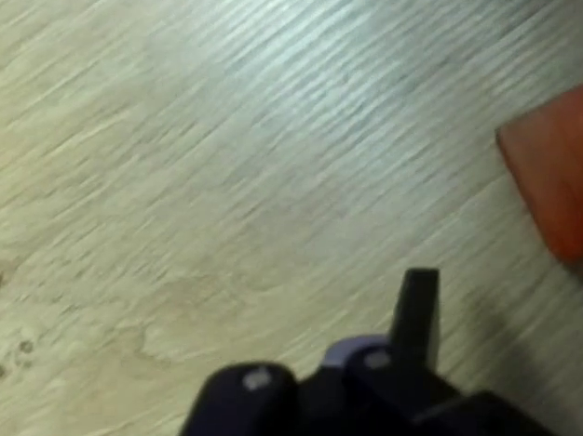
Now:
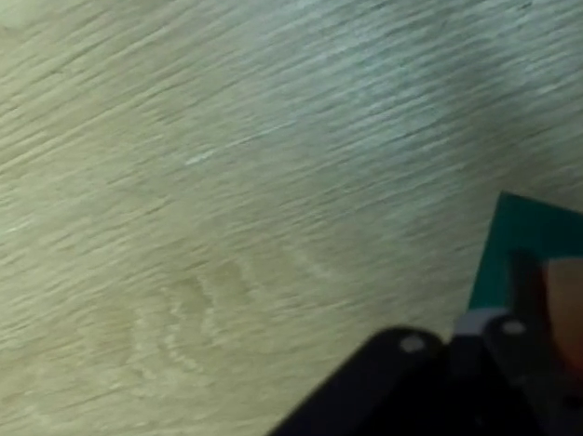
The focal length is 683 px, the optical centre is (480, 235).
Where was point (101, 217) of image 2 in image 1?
out of view
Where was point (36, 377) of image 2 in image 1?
out of view
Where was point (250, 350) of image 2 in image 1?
out of view
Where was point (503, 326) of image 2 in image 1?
on the gripper
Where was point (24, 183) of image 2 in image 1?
out of view
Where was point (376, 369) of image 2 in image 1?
on the gripper
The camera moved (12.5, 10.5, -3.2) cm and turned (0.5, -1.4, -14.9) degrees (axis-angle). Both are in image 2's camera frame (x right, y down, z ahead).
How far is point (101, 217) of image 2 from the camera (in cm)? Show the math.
Same point in image 1: out of view, so can't triangulate
Depth ≈ 24.4 cm
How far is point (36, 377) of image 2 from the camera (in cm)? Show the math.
Same point in image 1: out of view, so can't triangulate
Depth ≈ 24.6 cm
